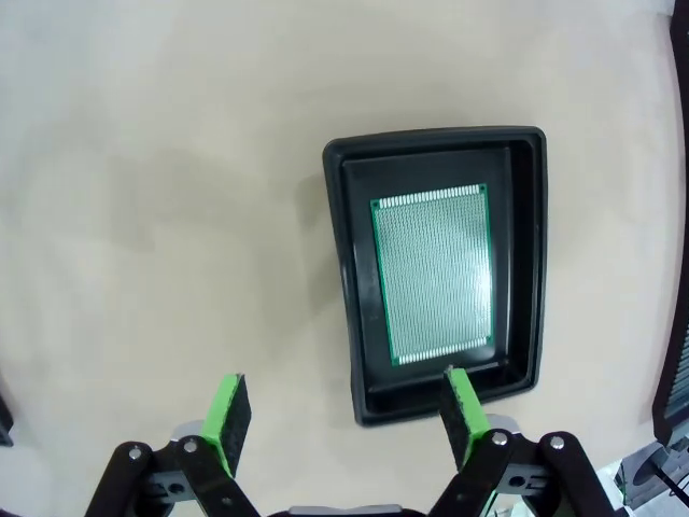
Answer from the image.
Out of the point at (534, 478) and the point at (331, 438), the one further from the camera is the point at (331, 438).
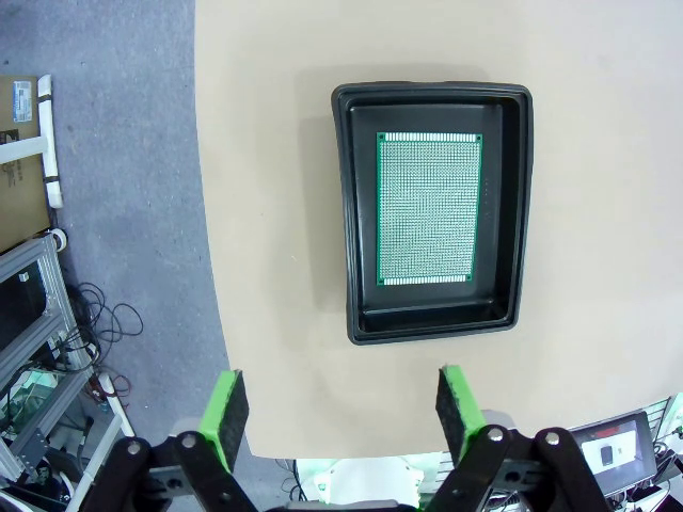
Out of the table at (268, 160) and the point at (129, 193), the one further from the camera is the point at (129, 193).
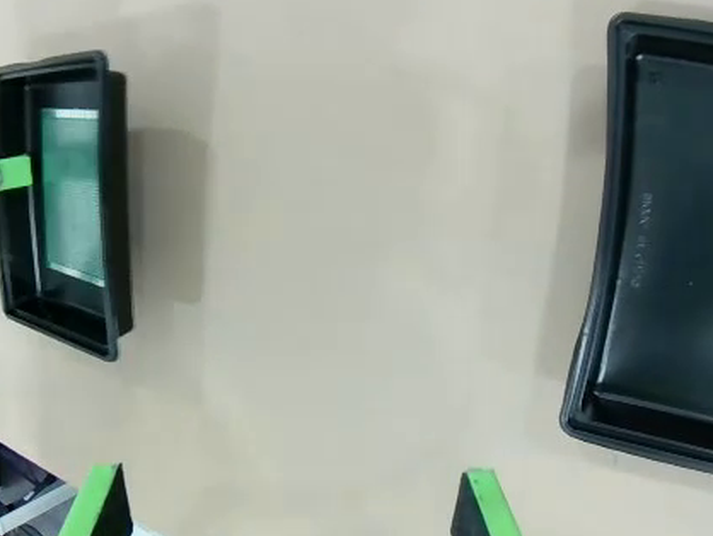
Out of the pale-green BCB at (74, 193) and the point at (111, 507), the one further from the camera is the pale-green BCB at (74, 193).
